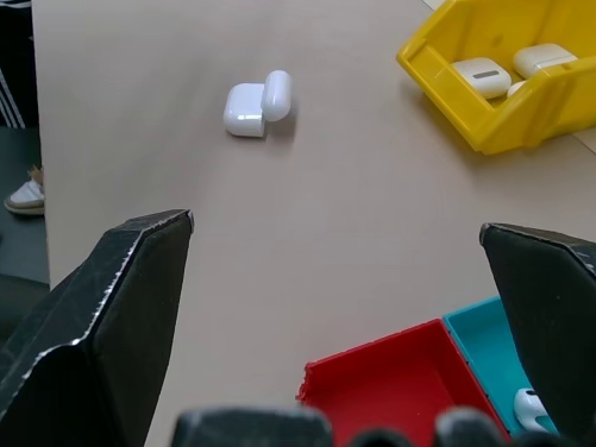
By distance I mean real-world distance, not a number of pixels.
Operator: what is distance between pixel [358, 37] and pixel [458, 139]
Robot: Approximately 6.2 inches
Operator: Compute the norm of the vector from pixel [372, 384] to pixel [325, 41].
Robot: Approximately 12.5 inches
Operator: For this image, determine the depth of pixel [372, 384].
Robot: Approximately 8.9 inches
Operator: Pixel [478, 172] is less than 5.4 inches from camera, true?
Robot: Nope
